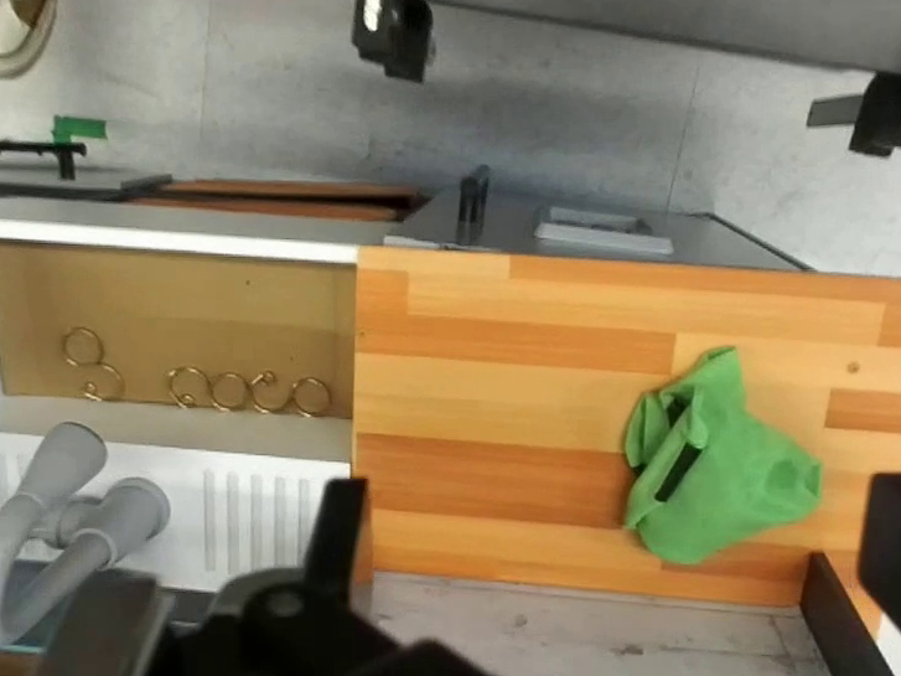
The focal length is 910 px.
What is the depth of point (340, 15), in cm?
118.5
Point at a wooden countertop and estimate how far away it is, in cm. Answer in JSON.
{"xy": [498, 409], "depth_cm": 66.0}
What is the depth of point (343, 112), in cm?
122.4
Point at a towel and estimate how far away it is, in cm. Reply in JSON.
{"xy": [735, 481], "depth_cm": 64.3}
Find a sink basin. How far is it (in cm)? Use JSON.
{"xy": [175, 324], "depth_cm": 76.0}
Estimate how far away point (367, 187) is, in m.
1.231
